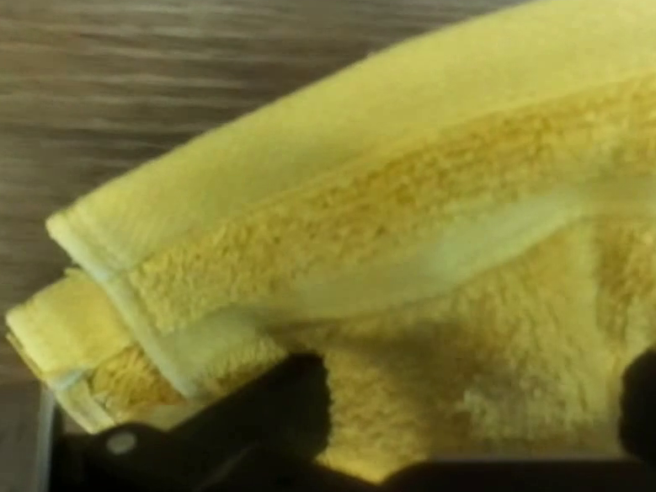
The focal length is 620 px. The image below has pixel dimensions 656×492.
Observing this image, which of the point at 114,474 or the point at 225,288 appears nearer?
the point at 114,474

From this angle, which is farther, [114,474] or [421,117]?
[421,117]

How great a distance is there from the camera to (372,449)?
0.14 m

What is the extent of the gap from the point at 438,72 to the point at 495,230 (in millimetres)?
32

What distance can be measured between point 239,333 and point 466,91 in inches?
2.58

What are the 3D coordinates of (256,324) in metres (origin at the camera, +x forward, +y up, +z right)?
(0.128, -0.016, -0.015)

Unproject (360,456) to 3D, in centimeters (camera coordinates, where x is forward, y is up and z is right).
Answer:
(13.7, -4.7, 0.7)

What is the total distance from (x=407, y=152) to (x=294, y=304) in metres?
0.04

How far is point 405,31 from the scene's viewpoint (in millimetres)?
119

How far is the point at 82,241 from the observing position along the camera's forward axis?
0.12m

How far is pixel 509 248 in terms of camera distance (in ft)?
0.40

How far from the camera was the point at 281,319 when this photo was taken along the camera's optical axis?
0.13 metres

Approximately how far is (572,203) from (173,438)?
3.31 inches

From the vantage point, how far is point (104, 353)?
12.9 cm

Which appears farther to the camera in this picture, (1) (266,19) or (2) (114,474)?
(1) (266,19)

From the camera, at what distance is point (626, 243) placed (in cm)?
12.0

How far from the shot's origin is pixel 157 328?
126 mm

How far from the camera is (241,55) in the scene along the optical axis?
12.2 centimetres

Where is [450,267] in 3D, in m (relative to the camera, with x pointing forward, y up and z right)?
(0.122, -0.004, 0.024)

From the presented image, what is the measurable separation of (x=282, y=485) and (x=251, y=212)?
5.4 cm

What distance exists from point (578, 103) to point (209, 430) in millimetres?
86
